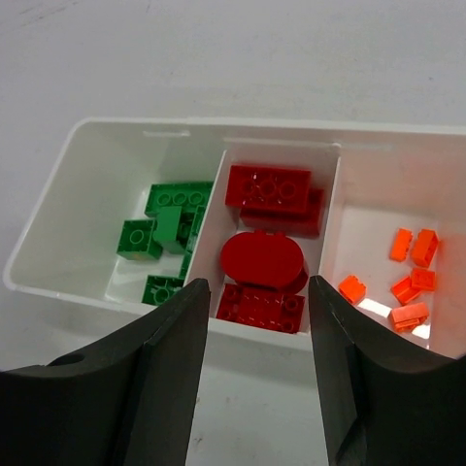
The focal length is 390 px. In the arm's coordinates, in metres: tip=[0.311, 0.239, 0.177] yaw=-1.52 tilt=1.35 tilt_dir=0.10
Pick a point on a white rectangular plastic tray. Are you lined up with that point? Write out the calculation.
White rectangular plastic tray: pixel (389, 177)
Spot straight below the gripper: (311, 353)
Gap right in the picture ≈ 0.071 m
Gap up in the picture ≈ 0.111 m
Picture right, in the arm's axes = (cos(yaw), sin(yaw)) = (cos(-1.52), sin(-1.52)) = (0.051, -0.999)
Picture up, in the arm's axes = (-sin(yaw), cos(yaw)) = (0.999, 0.051)
Move = gap right × picture right + gap up × picture up = 0.071 × (0.051, -0.999) + 0.111 × (0.999, 0.051) = (0.115, -0.065) m
New position = tip + move = (0.311, 0.239) + (0.115, -0.065) = (0.426, 0.174) m
Length of the move = √(0.115² + (-0.065)²) = 0.132 m
Lined up (within 0.02 m)? 0.132 ≥ 0.02, so no
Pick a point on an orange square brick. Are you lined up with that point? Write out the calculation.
Orange square brick: pixel (423, 279)
Spot straight below the gripper: (311, 353)
Gap right in the picture ≈ 0.086 m
Gap up in the picture ≈ 0.047 m
Picture right, in the arm's axes = (cos(yaw), sin(yaw)) = (cos(-1.52), sin(-1.52)) = (0.051, -0.999)
Picture up, in the arm's axes = (-sin(yaw), cos(yaw)) = (0.999, 0.051)
Move = gap right × picture right + gap up × picture up = 0.086 × (0.051, -0.999) + 0.047 × (0.999, 0.051) = (0.051, -0.084) m
New position = tip + move = (0.311, 0.239) + (0.051, -0.084) = (0.362, 0.155) m
Length of the move = √(0.051² + (-0.084)²) = 0.098 m
Lined up (within 0.02 m)? 0.098 ≥ 0.02, so no
